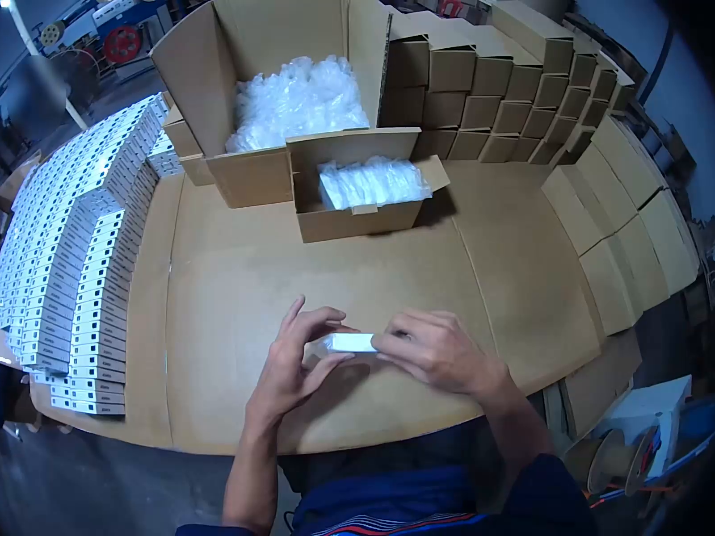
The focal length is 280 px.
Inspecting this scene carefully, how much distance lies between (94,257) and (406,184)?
0.638 m

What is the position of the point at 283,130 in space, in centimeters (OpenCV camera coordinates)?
(-13.3, -26.0, 45.8)

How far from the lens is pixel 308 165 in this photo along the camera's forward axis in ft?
1.519

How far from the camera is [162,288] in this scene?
448mm

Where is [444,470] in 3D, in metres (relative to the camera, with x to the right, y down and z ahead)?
(0.164, 0.351, 0.370)

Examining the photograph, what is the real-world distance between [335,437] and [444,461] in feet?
0.658

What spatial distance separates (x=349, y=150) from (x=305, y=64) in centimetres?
27.3

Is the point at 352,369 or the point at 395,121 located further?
the point at 395,121

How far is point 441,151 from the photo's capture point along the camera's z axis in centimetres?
58.9

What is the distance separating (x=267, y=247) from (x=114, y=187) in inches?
14.33

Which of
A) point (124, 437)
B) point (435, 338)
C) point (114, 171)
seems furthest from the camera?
point (114, 171)

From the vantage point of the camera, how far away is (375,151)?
0.457 metres

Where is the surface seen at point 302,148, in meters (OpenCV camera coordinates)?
(-0.094, -0.215, 0.454)

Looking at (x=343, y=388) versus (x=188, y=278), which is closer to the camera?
(x=343, y=388)

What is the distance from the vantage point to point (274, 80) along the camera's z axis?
51.9cm

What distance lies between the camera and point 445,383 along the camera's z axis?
9.95 inches

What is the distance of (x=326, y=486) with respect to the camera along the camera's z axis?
39.0 cm

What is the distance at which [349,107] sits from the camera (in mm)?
498

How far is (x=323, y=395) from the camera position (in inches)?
15.69

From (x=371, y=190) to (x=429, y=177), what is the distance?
0.107 metres

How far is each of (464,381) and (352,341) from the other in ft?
0.442

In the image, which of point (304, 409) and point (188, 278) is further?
point (188, 278)

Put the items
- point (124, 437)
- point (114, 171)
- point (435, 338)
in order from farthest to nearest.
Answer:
point (114, 171)
point (124, 437)
point (435, 338)
